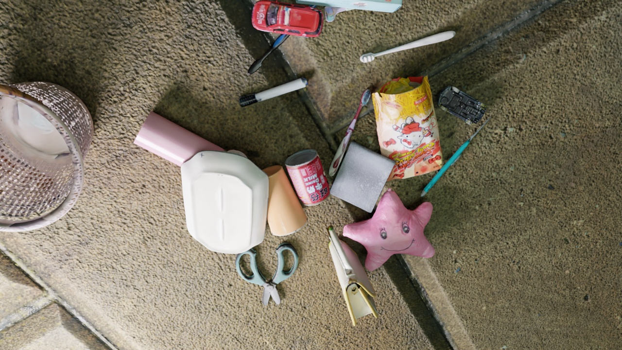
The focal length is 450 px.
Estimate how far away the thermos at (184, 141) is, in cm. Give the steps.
Edges: (150, 112), (224, 151)
True size across the view: about 15.2 cm
Size in pixels = sqrt((224 - 150)^2 + (151 - 112)^2) = 84 px
Depth = focal length * true size / size in pixels = 450 * 15.2 / 84 = 81.4 cm
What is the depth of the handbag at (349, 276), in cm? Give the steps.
Edges: (331, 226), (360, 318)
True size across the view: about 19.6 cm
Size in pixels = sqrt((360 - 331)^2 + (318 - 226)^2) = 96 px
Depth = focal length * true size / size in pixels = 450 * 19.6 / 96 = 91.9 cm
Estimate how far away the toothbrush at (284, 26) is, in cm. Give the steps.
Edges: (251, 21), (323, 21)
True size across the view: about 12.5 cm
Size in pixels = 323 - 251 = 72 px
Depth = focal length * true size / size in pixels = 450 * 12.5 / 72 = 78.1 cm
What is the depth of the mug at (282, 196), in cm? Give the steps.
Edges: (265, 168), (293, 233)
True size across the view: about 13.9 cm
Size in pixels = sqrt((293 - 265)^2 + (233 - 168)^2) = 71 px
Depth = focal length * true size / size in pixels = 450 * 13.9 / 71 = 88.1 cm
